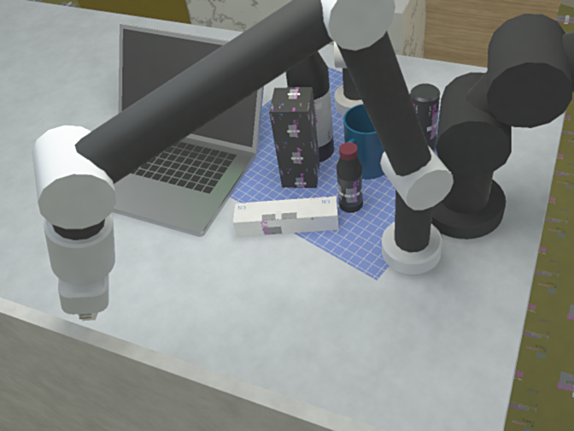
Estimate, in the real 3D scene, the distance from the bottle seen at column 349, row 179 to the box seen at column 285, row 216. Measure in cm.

12.7

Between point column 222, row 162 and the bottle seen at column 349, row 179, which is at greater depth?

point column 222, row 162

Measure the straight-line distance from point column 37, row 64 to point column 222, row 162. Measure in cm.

65.5

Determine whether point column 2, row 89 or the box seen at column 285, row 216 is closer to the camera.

box seen at column 285, row 216

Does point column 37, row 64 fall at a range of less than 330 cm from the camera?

Yes

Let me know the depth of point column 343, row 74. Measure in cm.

121.3

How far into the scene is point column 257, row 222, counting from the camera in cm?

104.6

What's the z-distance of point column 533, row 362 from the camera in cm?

182.3

